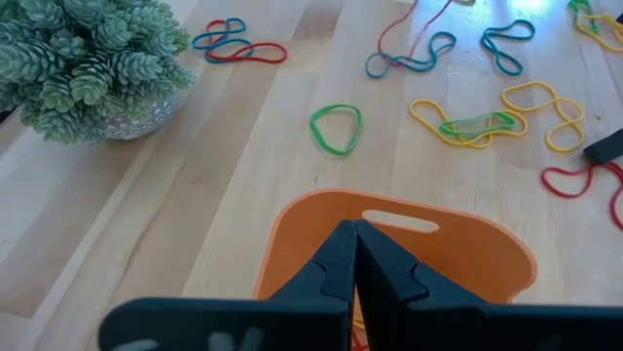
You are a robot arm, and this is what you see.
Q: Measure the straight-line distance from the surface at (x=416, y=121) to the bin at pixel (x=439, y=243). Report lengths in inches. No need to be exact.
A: 6 inches.
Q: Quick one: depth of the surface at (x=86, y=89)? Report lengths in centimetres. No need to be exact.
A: 20 centimetres.
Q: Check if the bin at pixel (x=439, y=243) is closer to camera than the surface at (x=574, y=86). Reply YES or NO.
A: YES.
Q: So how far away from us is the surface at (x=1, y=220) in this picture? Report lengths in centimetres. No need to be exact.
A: 25 centimetres.
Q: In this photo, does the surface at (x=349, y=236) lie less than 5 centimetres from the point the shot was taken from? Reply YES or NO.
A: NO.
